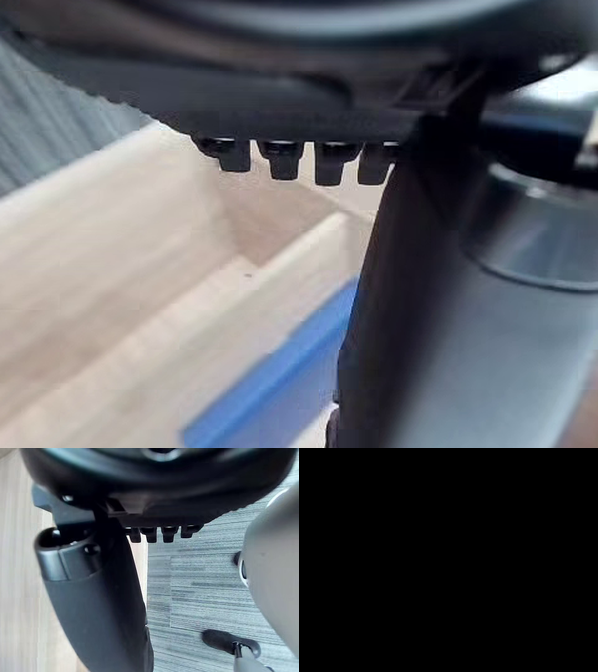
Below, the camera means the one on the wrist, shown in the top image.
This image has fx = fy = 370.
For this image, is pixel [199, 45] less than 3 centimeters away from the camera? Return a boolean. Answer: false
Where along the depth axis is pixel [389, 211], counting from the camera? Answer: About 6.4 centimeters.
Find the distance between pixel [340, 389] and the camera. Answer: Maybe 7.6 centimeters.
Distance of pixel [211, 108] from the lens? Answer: About 6.4 centimeters from the camera.
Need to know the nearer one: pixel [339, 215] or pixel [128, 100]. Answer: It's pixel [128, 100].
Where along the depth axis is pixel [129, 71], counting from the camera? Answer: Maybe 5.2 centimeters.
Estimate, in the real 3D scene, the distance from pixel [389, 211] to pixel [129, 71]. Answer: They're about 4.5 centimeters apart.
